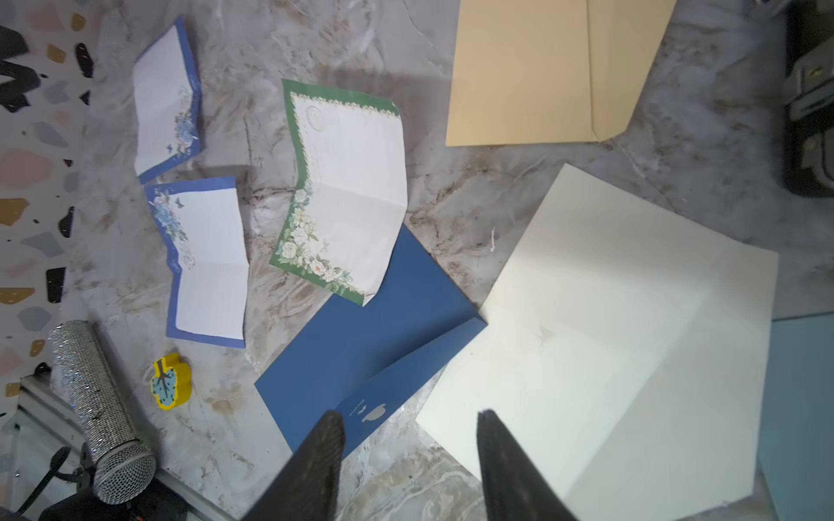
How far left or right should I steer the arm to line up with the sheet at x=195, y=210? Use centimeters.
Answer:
About 23.2 centimeters to the left.
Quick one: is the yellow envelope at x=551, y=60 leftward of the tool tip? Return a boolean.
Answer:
false
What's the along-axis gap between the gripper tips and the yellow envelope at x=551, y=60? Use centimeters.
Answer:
About 19.1 centimeters along the axis.
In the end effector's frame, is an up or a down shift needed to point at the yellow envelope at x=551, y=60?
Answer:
For pointing at the yellow envelope at x=551, y=60, the required vertical shift in gripper coordinates is up.
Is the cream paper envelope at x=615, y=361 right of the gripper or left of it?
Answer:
Going by the photo, right.
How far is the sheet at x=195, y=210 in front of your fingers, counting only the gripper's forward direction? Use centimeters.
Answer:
The sheet at x=195, y=210 is 23.5 centimeters ahead.
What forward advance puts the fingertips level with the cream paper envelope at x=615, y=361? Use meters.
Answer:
0.083 meters more.
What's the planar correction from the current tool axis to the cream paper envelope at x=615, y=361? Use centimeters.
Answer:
Move 13.4 centimeters to the right and 5.5 centimeters down.
